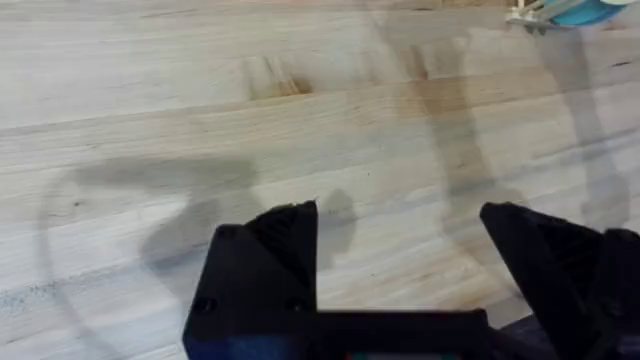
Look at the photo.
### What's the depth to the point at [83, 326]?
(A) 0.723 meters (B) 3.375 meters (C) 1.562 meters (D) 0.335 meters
D

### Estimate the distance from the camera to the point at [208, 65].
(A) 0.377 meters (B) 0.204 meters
A

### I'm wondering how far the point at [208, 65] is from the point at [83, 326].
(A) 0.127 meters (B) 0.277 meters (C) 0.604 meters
B

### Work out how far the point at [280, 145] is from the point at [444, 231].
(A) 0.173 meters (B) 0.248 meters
B

